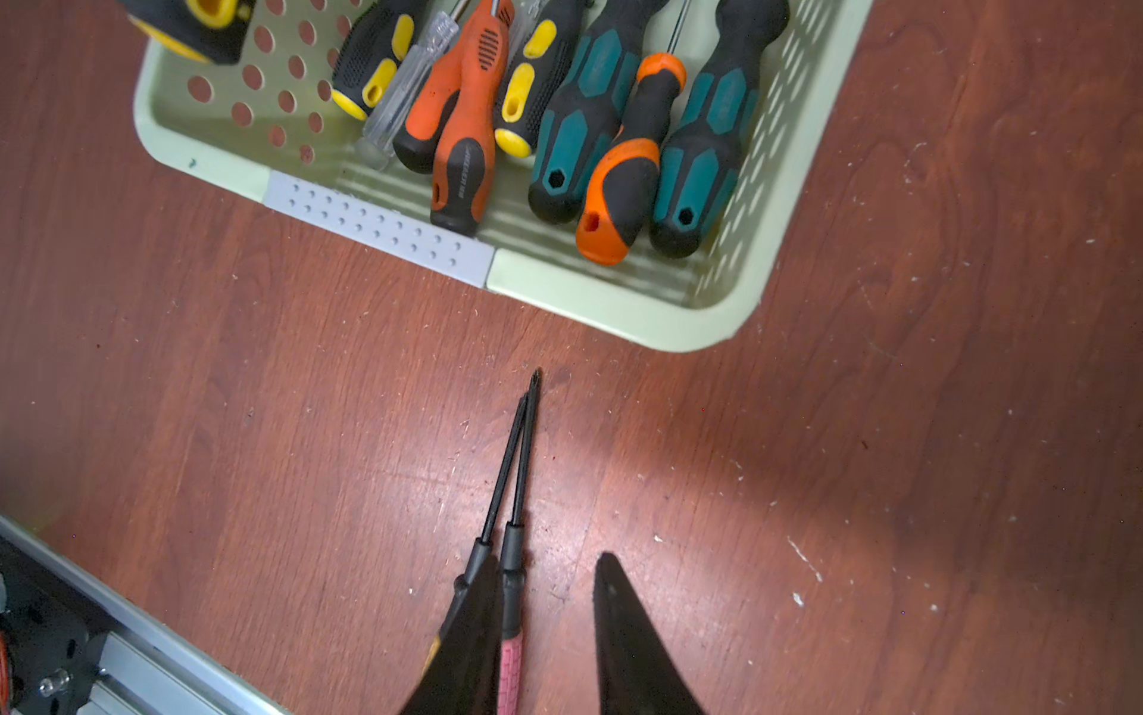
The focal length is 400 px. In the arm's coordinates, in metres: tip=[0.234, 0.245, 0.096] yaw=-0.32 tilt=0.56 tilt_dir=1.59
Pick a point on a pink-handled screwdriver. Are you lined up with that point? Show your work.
Pink-handled screwdriver: at (513, 663)
Going straight down, the gripper lands at: (600, 488)
Error right in the image ≈ -0.034 m
Error up in the image ≈ -0.065 m
Image right, in the arm's axes = (cos(yaw), sin(yaw)) = (cos(-0.32), sin(-0.32)) = (0.949, -0.315)
Image up, in the arm's axes = (-sin(yaw), cos(yaw)) = (0.315, 0.949)
Move = error right × image right + error up × image up = -0.034 × (0.949, -0.315) + (-0.065) × (0.315, 0.949) = (-0.053, -0.051) m
New position = tip + move = (0.234, 0.245) + (-0.053, -0.051) = (0.181, 0.194) m
Distance to move = √((-0.053)² + (-0.051)²) = 0.074 m
Lined up (within 0.02 m)? 0.074 ≥ 0.02, so no
